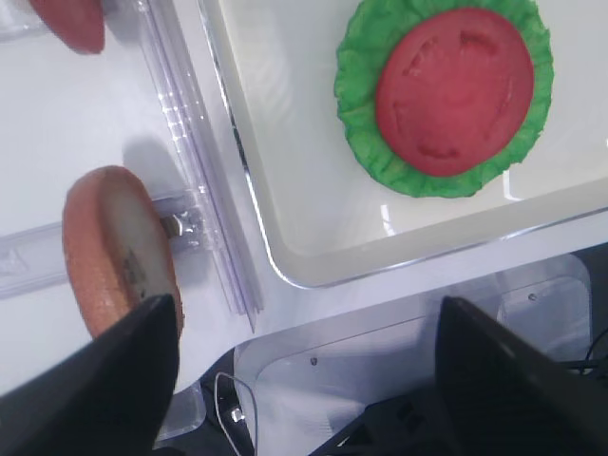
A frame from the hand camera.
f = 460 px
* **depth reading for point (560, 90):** 28.2 cm.
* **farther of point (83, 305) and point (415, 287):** Point (415, 287).
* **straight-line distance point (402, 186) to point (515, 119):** 6.7 cm.
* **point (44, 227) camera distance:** 26.0 cm.
